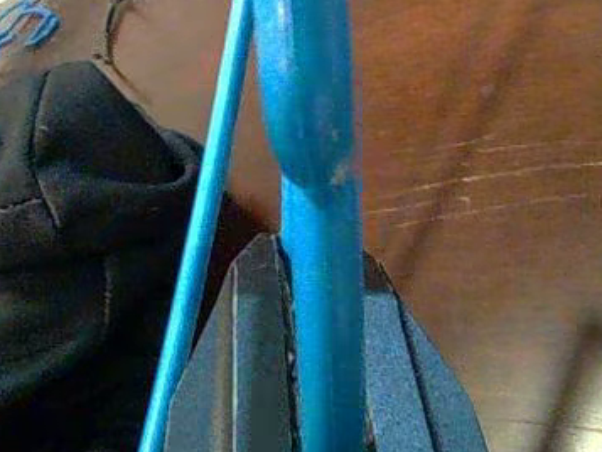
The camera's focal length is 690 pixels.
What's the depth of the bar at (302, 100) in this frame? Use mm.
The camera is 56 mm from the bar at (302, 100).
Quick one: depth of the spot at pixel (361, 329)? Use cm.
Somewhere near 6.6 cm.
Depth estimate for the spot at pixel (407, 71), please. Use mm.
About 258 mm from the camera.
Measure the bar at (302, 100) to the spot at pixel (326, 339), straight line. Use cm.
~2.3 cm
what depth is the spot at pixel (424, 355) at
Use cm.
Close to 8.2 cm.
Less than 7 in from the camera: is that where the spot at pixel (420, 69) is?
Nope.
